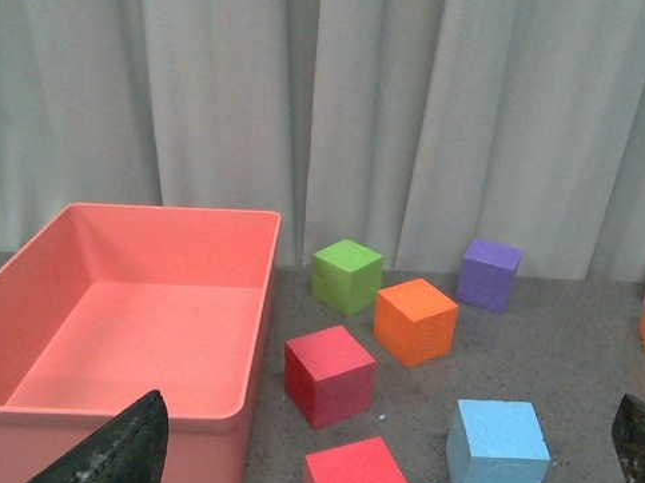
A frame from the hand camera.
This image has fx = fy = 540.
After a horizontal flip of the picture, would the pink cube seen at x=330, y=370 sit further to the left or right than the blue block seen at x=496, y=450?
Right.
If the image were rotated 90 degrees clockwise, would the pink cube seen at x=330, y=370 be above or below the blue block seen at x=496, y=450?
Above.
If this photo were flipped upside down, would the blue block seen at x=496, y=450 appear below the pink cube seen at x=330, y=370?
No.
